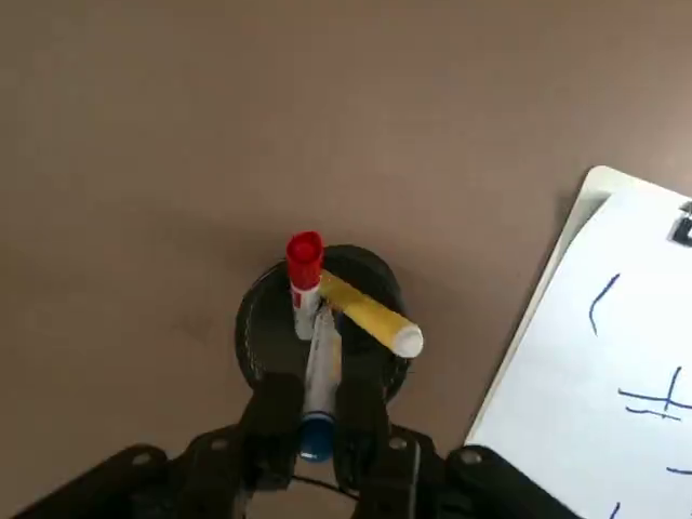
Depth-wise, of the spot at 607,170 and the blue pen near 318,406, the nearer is the blue pen near 318,406.
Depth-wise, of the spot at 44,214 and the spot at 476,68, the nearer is the spot at 476,68.
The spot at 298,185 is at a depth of 11.5 in.
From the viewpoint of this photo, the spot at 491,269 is 11.3 in away.
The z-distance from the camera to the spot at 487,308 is 11.4 in.
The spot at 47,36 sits 11.6 in from the camera.
